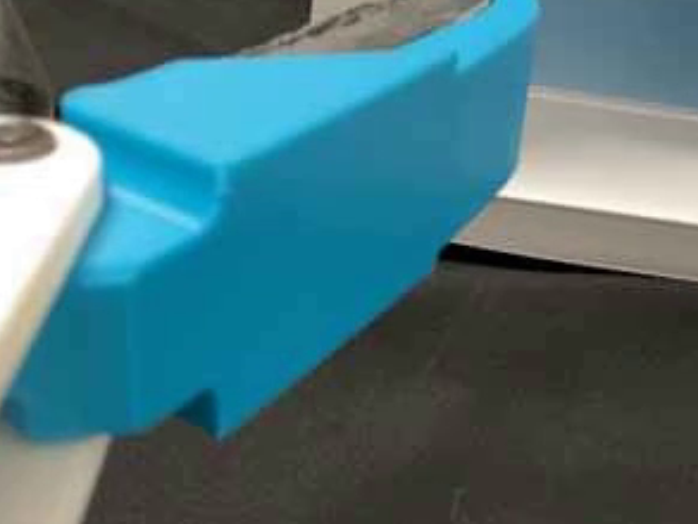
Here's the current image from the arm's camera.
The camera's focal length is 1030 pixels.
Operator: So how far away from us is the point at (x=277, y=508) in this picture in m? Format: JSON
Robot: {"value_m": 0.30}
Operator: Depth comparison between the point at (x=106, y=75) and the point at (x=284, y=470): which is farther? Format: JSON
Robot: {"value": "point at (x=106, y=75)"}
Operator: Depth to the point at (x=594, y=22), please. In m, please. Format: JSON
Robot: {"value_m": 0.49}
